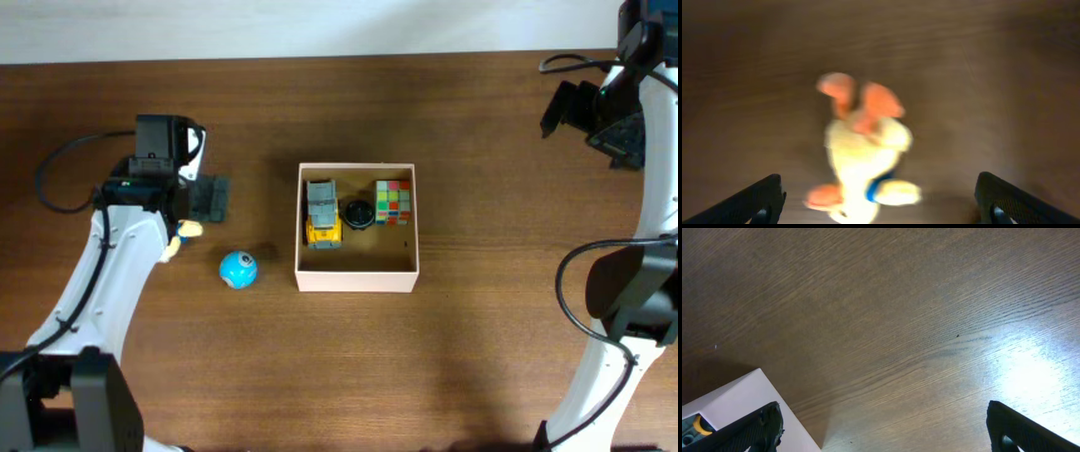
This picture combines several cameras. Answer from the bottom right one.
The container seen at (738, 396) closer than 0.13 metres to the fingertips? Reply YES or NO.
NO.
